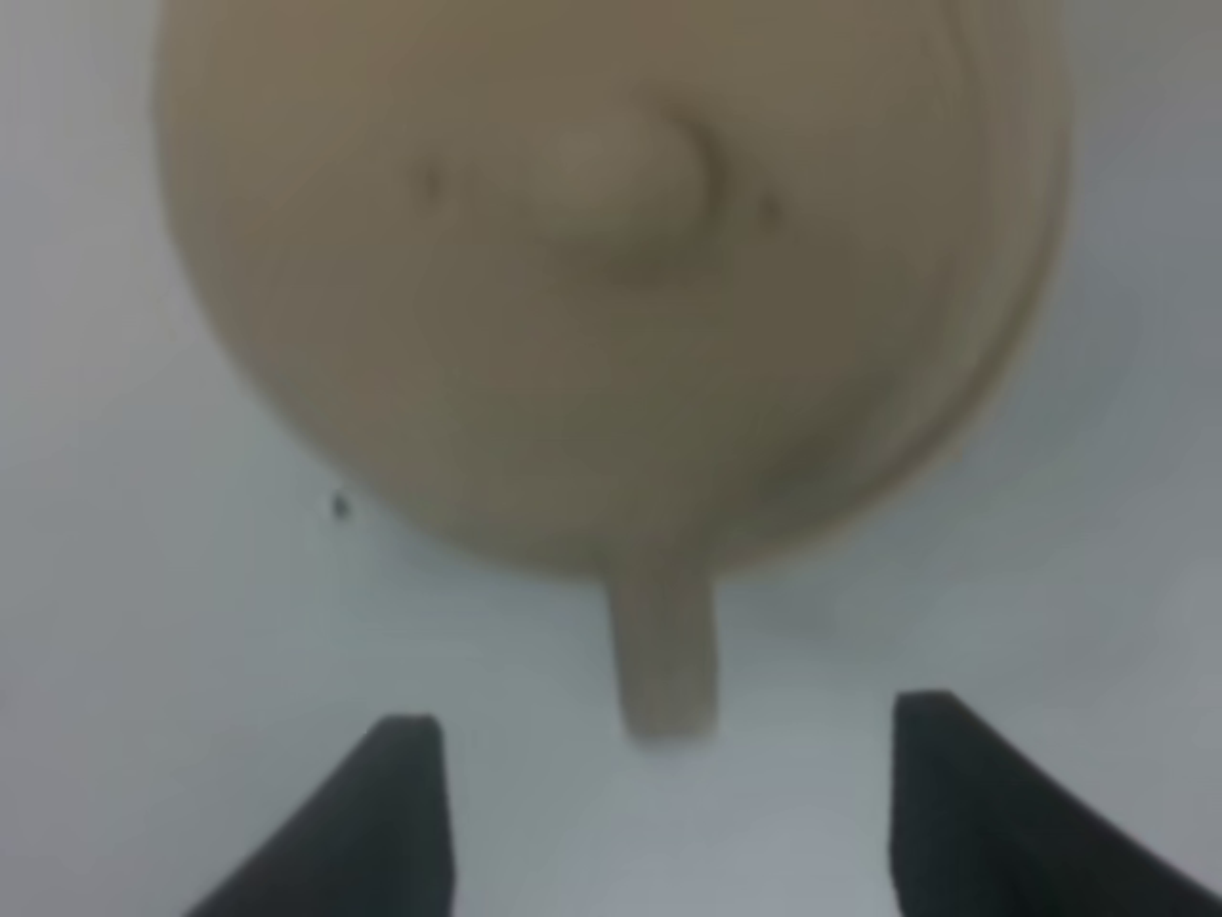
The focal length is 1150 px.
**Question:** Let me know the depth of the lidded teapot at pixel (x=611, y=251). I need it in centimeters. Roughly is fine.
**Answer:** 15 centimeters

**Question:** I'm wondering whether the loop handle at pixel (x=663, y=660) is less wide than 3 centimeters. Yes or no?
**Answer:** Yes

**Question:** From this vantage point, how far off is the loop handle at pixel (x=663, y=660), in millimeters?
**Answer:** 169 millimeters

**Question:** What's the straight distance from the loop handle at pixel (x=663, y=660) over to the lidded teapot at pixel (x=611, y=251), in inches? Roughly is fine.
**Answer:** 2 inches

